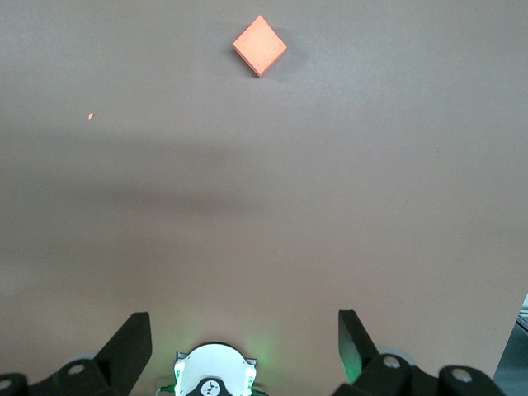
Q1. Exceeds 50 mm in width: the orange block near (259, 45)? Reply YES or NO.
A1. YES.

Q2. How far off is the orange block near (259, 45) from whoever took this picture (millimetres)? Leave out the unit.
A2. 511

